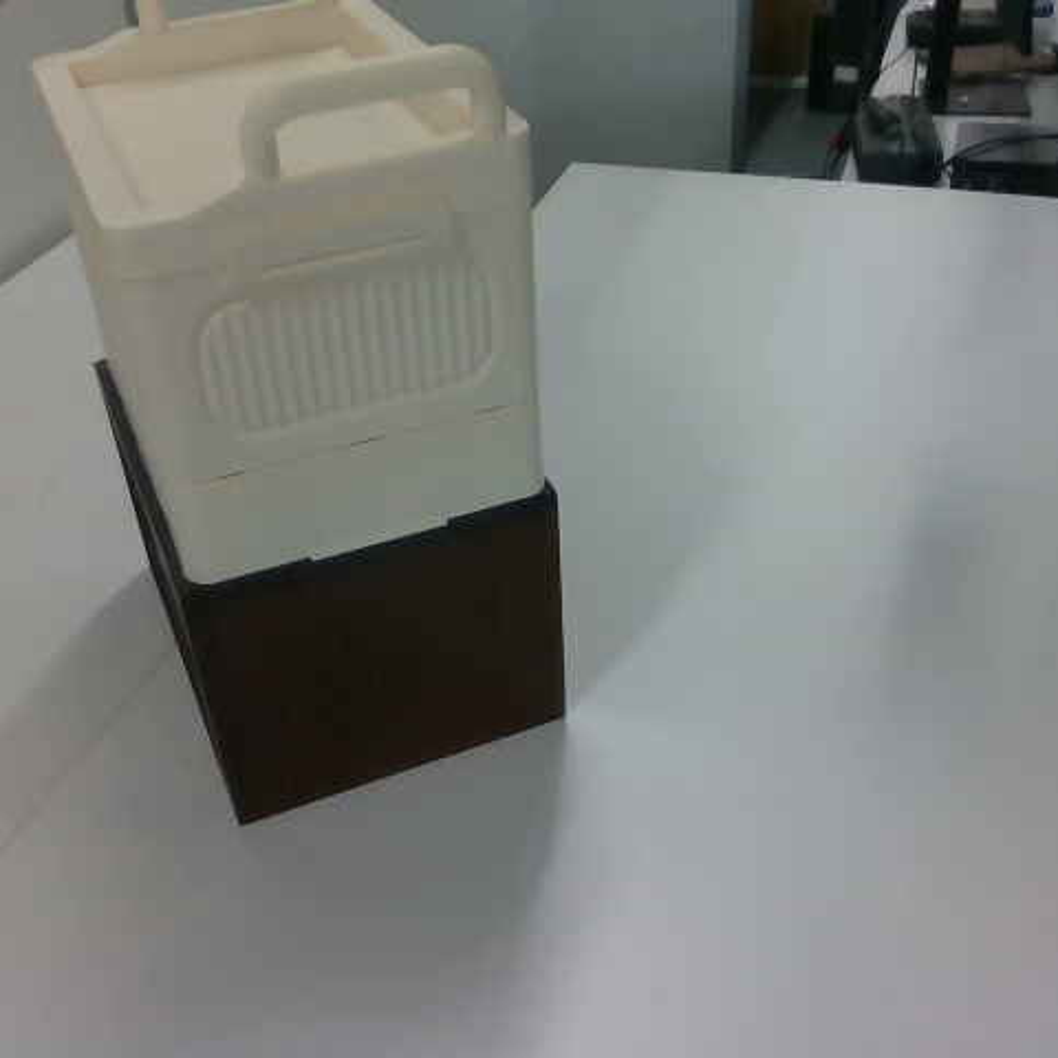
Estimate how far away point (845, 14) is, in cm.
97.5
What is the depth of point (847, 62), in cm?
99.2
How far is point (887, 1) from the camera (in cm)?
100.0
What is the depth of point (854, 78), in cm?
101.0
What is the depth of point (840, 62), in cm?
99.5
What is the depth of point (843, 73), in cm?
101.1
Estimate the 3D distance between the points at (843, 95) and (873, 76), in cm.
9.9
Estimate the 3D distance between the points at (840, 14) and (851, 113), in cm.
8.1
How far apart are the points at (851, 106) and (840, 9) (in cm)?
7.7
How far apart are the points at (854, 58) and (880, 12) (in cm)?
4.8
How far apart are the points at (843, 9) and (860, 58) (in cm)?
3.7
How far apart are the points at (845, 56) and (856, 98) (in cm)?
4.4
